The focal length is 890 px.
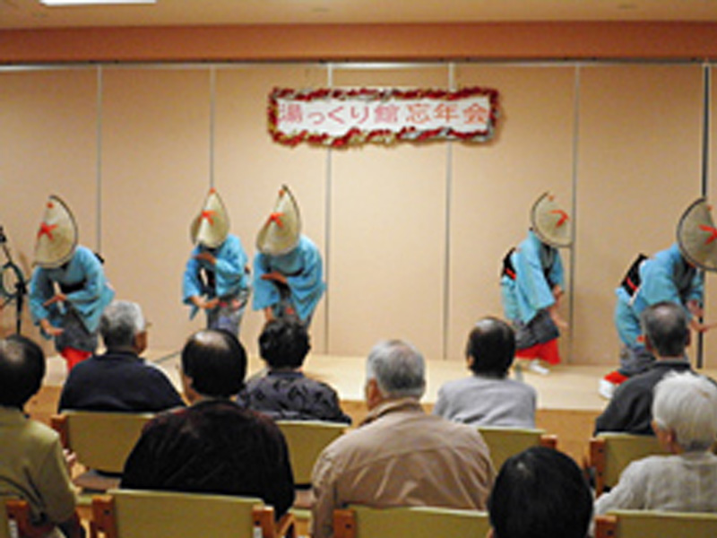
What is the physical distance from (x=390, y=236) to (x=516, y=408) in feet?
12.9

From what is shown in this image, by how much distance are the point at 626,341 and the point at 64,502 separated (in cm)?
391

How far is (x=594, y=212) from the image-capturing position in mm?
6621

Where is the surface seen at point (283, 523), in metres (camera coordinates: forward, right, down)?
(2.26, -0.19, 0.64)

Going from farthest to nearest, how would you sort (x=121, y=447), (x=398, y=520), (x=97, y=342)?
(x=97, y=342) > (x=121, y=447) > (x=398, y=520)

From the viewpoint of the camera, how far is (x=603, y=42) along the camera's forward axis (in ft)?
20.9

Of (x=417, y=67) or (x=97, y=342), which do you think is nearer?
(x=97, y=342)

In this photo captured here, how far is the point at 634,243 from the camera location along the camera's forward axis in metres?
6.60

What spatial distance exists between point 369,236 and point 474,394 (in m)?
3.95

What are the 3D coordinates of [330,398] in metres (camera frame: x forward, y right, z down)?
(3.09, -0.10, 0.45)

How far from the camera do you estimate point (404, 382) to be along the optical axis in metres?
2.35

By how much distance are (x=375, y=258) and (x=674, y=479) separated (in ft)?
16.0

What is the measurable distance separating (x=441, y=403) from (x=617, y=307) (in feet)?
9.18

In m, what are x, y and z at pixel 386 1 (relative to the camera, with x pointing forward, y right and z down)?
(5.90, 0.19, -1.77)

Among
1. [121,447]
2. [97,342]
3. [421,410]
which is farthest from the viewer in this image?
[97,342]

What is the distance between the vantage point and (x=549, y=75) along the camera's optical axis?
6.64m

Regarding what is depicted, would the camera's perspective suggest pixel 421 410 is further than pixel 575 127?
No

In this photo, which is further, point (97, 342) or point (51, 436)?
point (97, 342)

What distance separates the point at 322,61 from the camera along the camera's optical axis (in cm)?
681

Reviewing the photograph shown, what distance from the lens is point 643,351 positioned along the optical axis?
17.4 feet

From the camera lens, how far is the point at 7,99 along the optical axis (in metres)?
7.33

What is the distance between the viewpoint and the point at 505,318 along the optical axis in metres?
6.39

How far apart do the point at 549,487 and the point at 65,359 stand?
4.71 metres
